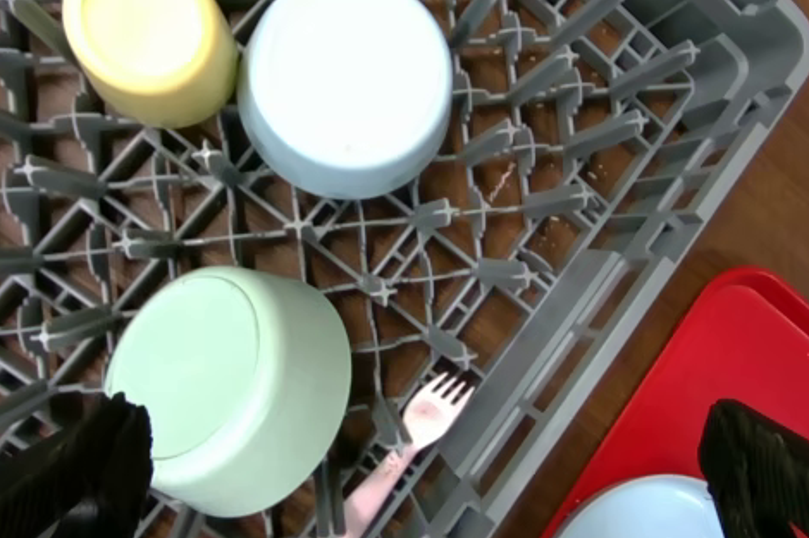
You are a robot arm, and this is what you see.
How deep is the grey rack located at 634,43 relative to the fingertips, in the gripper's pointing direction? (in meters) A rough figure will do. 0.34 meters ahead.
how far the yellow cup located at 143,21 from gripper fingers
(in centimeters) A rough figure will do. About 20 centimeters.
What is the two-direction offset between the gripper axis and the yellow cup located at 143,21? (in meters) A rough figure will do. You'd move 0.11 meters to the left and 0.05 meters up.
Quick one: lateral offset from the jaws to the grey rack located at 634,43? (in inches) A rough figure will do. It's 6 inches to the right.
